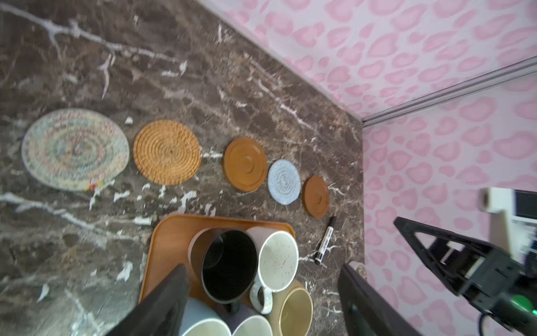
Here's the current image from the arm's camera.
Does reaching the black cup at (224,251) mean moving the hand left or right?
left
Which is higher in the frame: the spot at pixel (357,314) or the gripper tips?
the gripper tips
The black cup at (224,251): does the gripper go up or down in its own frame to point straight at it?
down
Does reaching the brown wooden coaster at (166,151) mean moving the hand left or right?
left
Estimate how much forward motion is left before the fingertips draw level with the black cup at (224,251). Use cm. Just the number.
18.1
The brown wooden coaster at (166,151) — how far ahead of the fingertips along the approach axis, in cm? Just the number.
23.7
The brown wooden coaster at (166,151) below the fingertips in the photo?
no
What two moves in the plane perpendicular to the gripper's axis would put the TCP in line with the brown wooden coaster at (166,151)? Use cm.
left 16.2, down 3.3
